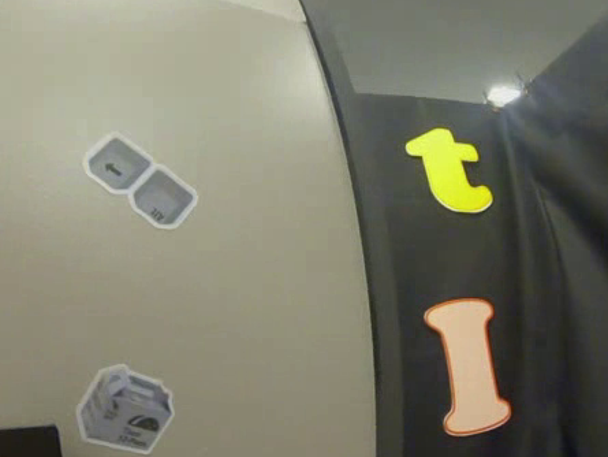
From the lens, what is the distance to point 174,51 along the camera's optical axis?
0.321m

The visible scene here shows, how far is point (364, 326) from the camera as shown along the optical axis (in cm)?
28.1

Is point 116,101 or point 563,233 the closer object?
point 116,101

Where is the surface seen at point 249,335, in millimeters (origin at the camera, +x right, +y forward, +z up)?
(-33, 262, -76)

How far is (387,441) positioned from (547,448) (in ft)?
2.673

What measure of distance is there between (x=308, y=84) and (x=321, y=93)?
0.046ft

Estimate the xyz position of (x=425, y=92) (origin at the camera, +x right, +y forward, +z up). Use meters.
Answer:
(0.385, 1.251, 0.484)

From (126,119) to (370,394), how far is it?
27.3 cm

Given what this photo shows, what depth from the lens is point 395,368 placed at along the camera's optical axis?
0.905 feet

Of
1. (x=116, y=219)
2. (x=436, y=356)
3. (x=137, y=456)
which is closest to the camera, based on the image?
(x=137, y=456)

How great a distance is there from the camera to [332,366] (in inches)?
10.56

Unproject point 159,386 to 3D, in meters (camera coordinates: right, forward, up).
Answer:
(-0.087, 0.238, -0.108)

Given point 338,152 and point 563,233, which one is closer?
point 338,152

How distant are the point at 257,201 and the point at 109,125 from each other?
122 millimetres

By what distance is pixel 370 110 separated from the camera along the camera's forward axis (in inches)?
46.08

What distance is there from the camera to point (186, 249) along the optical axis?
270 mm

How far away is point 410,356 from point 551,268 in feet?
1.525

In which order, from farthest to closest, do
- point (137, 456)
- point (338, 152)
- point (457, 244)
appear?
1. point (457, 244)
2. point (338, 152)
3. point (137, 456)

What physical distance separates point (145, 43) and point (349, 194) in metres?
0.213

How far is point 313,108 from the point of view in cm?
32.9

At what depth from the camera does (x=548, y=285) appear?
94.7cm

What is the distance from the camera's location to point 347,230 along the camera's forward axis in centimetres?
30.0

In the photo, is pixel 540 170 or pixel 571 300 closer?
pixel 571 300
